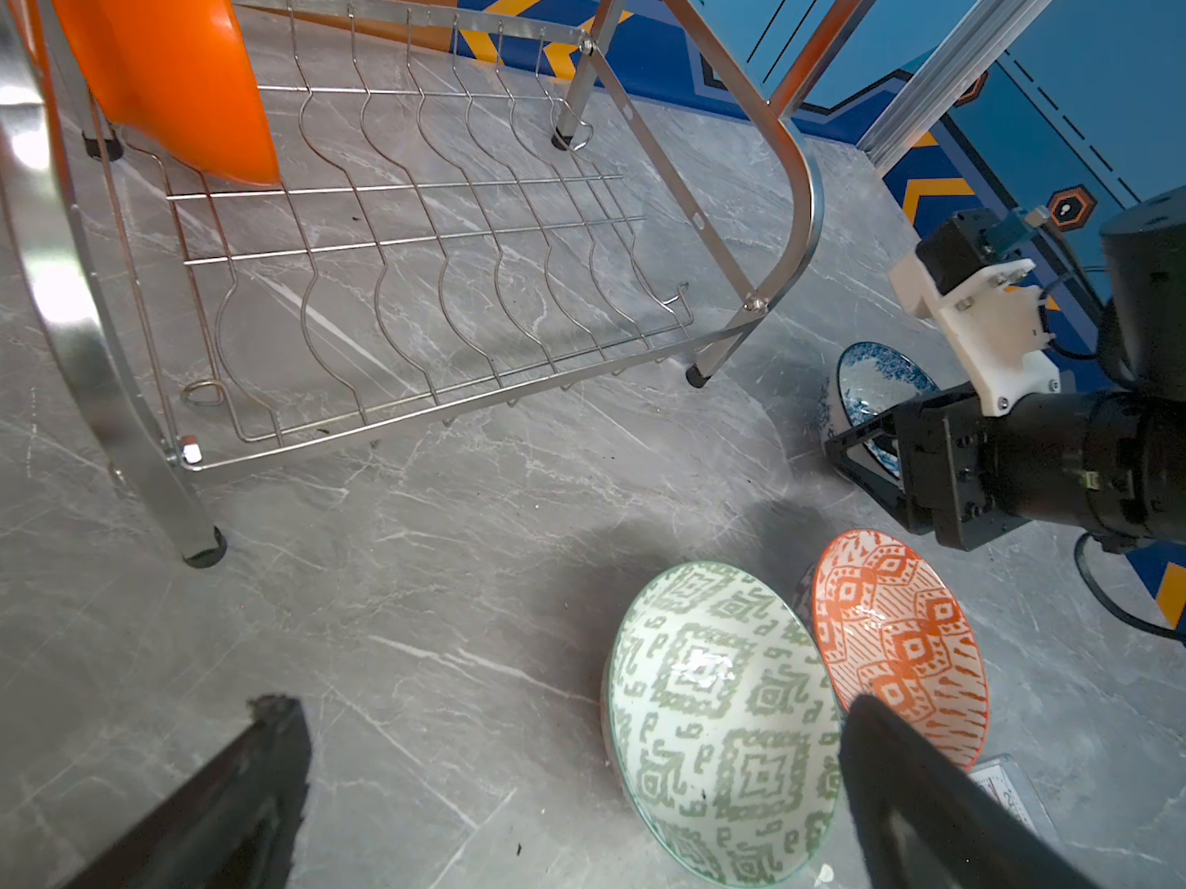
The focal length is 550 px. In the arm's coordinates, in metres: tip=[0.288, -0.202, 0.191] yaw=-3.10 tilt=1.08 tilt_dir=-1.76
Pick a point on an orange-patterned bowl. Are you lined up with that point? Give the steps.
Orange-patterned bowl: pixel (143, 6)
Where the gripper would land if it went straight down: (409, 769)
Error right in the image ~ -0.147 m
Error up in the image ~ 0.218 m
Image right, in the arm's axes = (cos(yaw), sin(yaw)) = (cos(-3.10), sin(-3.10)) = (-0.999, -0.042)
Image up, in the arm's axes = (-sin(yaw), cos(yaw)) = (0.042, -0.999)
Move = error right * image right + error up * image up = -0.147 * (-0.999, -0.042) + 0.218 * (0.042, -0.999) = (0.156, -0.212) m
Goal = tip + move = (0.288, -0.202) + (0.156, -0.212) = (0.444, -0.414) m
Length of the move = sqrt(0.156**2 + (-0.212)**2) = 0.263 m
Lined up (within 0.02 m)? 0.263 >= 0.02, so no
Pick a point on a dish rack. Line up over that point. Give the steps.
Dish rack: pixel (444, 248)
Where the gripper would land if it went straight down: (409, 769)
Error right in the image ~ -0.021 m, after correcting for the viewing angle (in raw pixels, the point is right of the landing spot)
Error up in the image ~ 0.279 m
Image right, in the arm's axes = (cos(yaw), sin(yaw)) = (cos(-3.10), sin(-3.10)) = (-0.999, -0.042)
Image up, in the arm's axes = (-sin(yaw), cos(yaw)) = (0.042, -0.999)
Move = error right * image right + error up * image up = -0.021 * (-0.999, -0.042) + 0.279 * (0.042, -0.999) = (0.033, -0.278) m
Goal = tip + move = (0.288, -0.202) + (0.033, -0.278) = (0.321, -0.480) m
Length of the move = sqrt(0.033**2 + (-0.278)**2) = 0.280 m
Lined up to begin with (within 0.02 m)? 0.280 >= 0.02, so no
